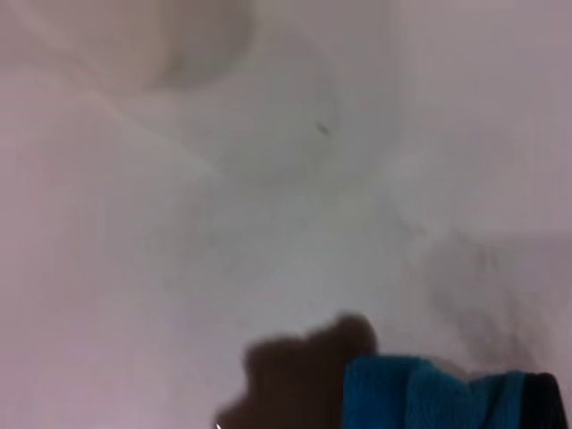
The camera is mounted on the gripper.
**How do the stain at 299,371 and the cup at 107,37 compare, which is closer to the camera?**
The stain

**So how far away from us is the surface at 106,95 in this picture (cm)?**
Roughly 23.4 cm

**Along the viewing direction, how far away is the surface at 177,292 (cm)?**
Roughly 21.3 cm

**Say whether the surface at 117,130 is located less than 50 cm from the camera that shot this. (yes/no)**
Yes

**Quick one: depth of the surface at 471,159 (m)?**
Roughly 0.232 m

